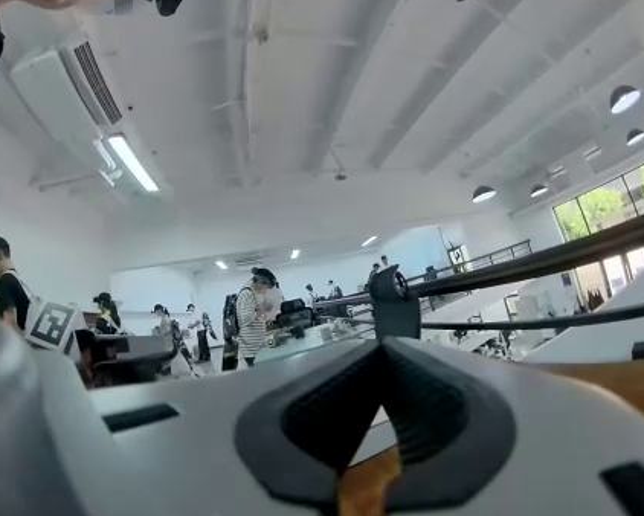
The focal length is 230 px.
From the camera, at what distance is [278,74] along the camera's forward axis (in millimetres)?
2218

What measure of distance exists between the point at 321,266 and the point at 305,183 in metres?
2.002

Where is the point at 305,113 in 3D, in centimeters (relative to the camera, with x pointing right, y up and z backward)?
(-30.8, 202.2, -293.4)

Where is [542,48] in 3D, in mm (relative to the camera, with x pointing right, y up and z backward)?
(2949, 2981, -1451)

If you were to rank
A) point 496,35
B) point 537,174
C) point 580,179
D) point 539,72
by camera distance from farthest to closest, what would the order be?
point 537,174 > point 580,179 > point 539,72 > point 496,35

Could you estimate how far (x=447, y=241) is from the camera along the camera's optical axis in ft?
16.913

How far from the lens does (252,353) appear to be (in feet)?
6.896

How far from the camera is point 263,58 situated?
1984mm

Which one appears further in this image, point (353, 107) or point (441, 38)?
point (353, 107)

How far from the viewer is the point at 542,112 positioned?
2.611 meters

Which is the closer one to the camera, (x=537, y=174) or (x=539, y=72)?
(x=539, y=72)

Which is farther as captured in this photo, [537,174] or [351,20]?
[537,174]

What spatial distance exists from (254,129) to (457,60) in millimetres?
2932

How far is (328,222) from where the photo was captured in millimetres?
4524

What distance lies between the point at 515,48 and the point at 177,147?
4929 millimetres

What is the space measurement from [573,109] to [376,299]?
18.536 feet

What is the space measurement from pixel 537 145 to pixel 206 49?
21.235ft

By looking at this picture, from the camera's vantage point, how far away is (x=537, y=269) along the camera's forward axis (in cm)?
45.1

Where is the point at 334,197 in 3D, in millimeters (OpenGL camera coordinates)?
(239, 1218, -4566)

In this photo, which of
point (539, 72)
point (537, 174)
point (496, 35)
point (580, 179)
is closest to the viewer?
point (496, 35)

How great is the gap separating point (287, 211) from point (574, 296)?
26.194ft

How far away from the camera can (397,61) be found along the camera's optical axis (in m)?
2.150

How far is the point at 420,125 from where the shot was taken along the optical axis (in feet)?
11.111
